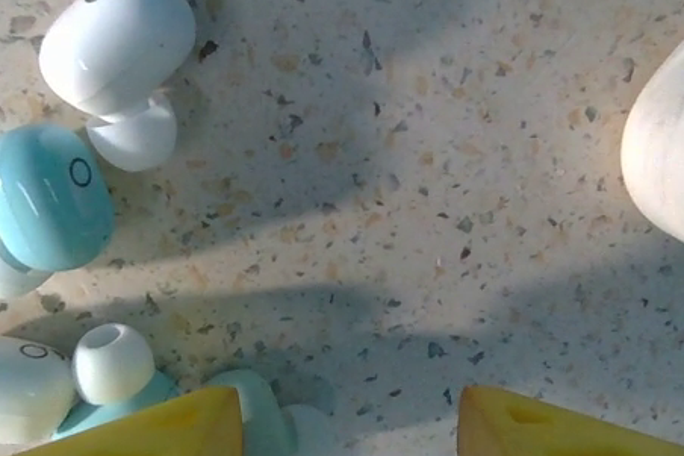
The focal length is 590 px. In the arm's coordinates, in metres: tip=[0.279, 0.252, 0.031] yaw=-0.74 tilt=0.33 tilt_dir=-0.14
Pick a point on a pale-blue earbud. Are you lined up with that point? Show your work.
Pale-blue earbud: pixel (259, 431)
Spot straight below the gripper: (320, 353)
Gap right in the picture ≈ -0.013 m
Gap up in the picture ≈ -0.008 m
Picture right, in the arm's axes = (cos(yaw), sin(yaw)) = (cos(-0.74), sin(-0.74)) = (0.738, -0.674)
Picture up, in the arm's axes = (-sin(yaw), cos(yaw)) = (0.674, 0.738)
Move = gap right × picture right + gap up × picture up = -0.013 × (0.738, -0.674) + (-0.008) × (0.674, 0.738) = (-0.015, 0.003) m
Goal = tip + move = (0.279, 0.252) + (-0.015, 0.003) = (0.264, 0.255) m
Distance to move = √((-0.015)² + 0.003²) = 0.015 m
Lined up (within 0.02 m)? 0.015 < 0.02, so yes
